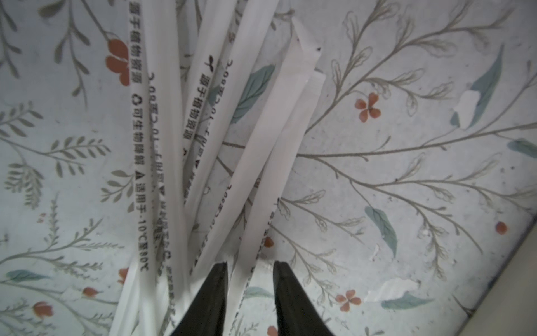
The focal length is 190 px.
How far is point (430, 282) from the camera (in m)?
0.108
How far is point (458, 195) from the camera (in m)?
0.097
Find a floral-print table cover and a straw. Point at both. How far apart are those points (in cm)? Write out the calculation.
Floral-print table cover: at (409, 197), depth ≈ 9.6 cm
Straw: at (280, 161), depth ≈ 8.9 cm
Gap in the image plane ≈ 6.9 cm
Depth gap = 9.6 - 8.9 = 0.7 cm
Straight-line distance = √(gap in the image plane² + depth gap²) = √(6.9² + 0.7²) = 6.9 cm
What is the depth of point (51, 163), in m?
0.088
